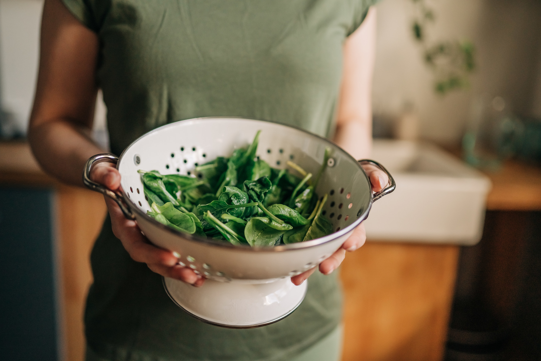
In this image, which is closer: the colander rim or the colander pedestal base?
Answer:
colander rim
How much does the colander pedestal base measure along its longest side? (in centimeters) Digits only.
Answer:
12.7
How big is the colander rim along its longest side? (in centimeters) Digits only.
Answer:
20.2
